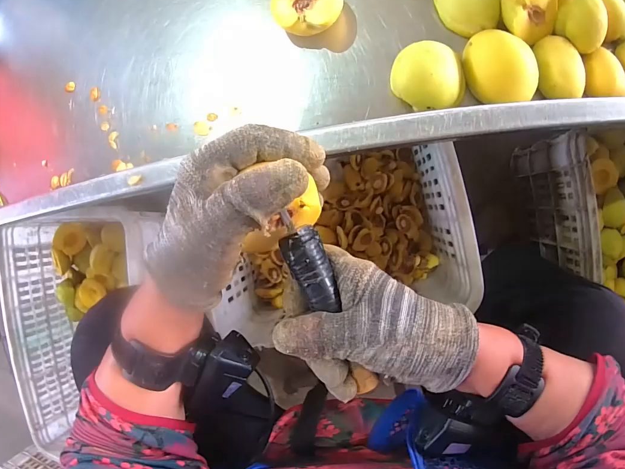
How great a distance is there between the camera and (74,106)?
330 mm

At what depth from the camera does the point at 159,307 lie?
0.669 feet

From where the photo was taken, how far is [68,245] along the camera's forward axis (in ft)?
2.010

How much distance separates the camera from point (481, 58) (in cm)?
25.1

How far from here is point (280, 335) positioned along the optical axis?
0.672 ft

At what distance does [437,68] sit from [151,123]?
0.261 metres

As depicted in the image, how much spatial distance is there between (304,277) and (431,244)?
1.476ft

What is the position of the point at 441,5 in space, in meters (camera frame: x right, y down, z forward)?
(0.121, -0.200, 0.267)

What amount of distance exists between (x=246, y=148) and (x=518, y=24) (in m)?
0.255

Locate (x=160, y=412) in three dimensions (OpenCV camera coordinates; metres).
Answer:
(-0.110, 0.134, 0.235)

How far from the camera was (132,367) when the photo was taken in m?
0.213

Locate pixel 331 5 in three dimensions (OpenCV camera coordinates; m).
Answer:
(0.021, -0.187, 0.260)

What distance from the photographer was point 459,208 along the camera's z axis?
42.1 cm

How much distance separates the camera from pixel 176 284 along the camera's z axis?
0.638ft

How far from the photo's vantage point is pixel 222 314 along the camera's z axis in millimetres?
485

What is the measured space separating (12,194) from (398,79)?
0.458 meters

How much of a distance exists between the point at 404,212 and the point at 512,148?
303 millimetres
